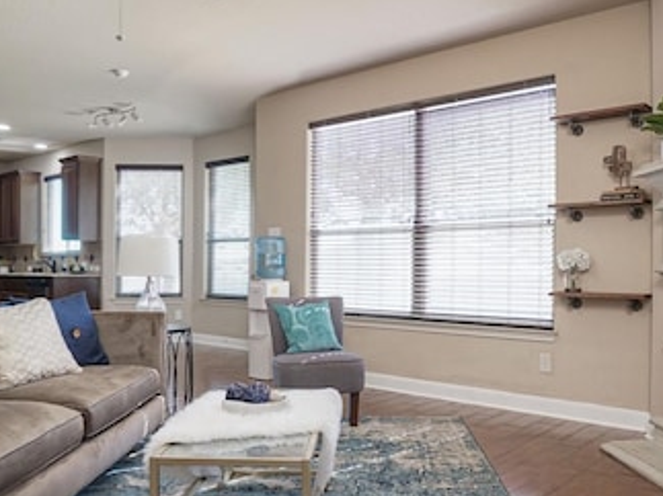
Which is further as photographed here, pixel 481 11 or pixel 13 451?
pixel 481 11

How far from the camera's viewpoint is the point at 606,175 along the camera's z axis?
3.69 metres

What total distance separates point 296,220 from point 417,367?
1857 mm

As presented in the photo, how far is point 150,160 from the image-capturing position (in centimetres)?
789

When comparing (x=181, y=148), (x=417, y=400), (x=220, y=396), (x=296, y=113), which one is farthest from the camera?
(x=181, y=148)

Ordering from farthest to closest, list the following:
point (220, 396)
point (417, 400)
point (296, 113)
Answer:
point (296, 113)
point (417, 400)
point (220, 396)

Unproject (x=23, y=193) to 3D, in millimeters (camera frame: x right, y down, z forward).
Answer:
(-4495, -789, 8974)

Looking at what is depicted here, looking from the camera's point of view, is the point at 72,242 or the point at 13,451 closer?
the point at 13,451

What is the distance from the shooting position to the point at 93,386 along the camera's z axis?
2873 millimetres

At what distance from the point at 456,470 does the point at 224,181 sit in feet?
17.6

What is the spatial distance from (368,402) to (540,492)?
1.92 meters

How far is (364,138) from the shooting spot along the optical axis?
16.8ft

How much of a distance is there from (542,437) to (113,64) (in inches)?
176

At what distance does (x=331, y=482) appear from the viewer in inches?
107

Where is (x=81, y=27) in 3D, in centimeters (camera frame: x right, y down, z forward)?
(-176, -157, 433)

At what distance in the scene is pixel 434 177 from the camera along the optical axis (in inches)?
183

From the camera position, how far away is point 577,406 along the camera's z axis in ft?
12.3

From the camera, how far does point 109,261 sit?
25.8 feet

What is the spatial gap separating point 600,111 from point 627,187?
1.70ft

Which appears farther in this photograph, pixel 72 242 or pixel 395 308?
pixel 72 242

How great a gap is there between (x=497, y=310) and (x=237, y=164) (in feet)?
13.6

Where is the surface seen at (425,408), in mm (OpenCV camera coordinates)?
(706, 1180, 4150)

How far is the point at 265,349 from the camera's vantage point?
527 cm
